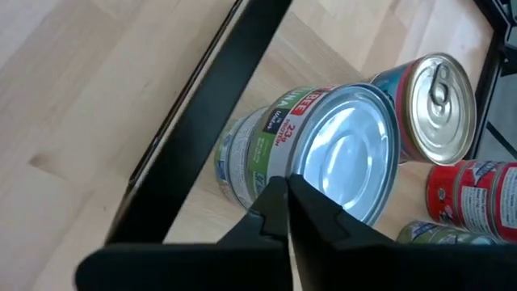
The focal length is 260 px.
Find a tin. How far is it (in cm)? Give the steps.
Position in the image: (428, 87)
Opposite edges: (412, 61), (452, 164)
Size in the image = √((452 − 412)² + (164 − 61)²) = 110 px
True size ≈ 8.6 cm
Distance = focal length × true size / size in the image = 260 × 8.6 / 110 = 20.3 cm
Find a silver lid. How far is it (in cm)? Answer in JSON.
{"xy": [347, 150], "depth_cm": 13.5}
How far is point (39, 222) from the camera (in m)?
0.191
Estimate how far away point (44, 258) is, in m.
0.192
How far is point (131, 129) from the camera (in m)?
0.219
